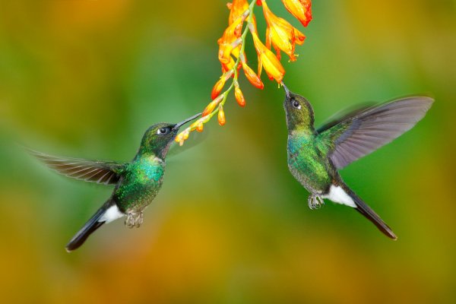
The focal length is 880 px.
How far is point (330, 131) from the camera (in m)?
0.455
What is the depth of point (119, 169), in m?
0.471
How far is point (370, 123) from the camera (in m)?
0.424
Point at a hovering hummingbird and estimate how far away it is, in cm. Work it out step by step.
Pixel: (124, 178)
Opposite edges: (66, 245), (200, 115)
Size in pixels = sqrt((200 - 66)^2 + (245 - 115)^2) = 187 px
Real size: about 9.3 cm
Depth = focal length * real size / size in pixels = 880 * 9.3 / 187 = 43.8 cm
